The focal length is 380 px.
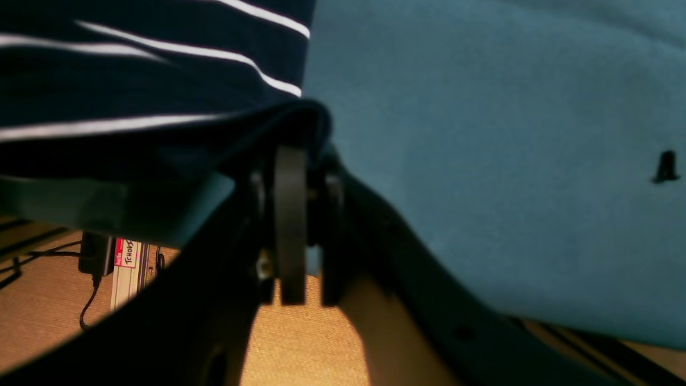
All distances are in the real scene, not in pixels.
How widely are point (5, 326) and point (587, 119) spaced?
1334 millimetres

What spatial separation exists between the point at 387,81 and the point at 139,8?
0.399ft

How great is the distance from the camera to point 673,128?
234 mm

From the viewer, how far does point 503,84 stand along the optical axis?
213 millimetres

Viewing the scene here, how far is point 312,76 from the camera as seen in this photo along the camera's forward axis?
0.194 m

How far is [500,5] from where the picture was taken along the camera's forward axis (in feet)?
0.681

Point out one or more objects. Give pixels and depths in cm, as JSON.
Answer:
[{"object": "cloth", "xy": [521, 114], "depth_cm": 21.7}]

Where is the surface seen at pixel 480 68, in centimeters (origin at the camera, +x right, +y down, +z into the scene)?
(7.2, -6.6, 21.0)

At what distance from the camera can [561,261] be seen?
231mm

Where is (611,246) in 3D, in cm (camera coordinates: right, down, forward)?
(15.4, 3.1, 23.6)

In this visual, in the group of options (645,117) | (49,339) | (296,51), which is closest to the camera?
(296,51)

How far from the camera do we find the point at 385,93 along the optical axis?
202 millimetres

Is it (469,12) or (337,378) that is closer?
(469,12)

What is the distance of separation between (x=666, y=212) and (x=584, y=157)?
63 millimetres

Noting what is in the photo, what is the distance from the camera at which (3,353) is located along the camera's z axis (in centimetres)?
94.6

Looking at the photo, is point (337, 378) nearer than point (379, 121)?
No

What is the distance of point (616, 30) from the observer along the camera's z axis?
0.221 m

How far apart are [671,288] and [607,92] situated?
0.126 m
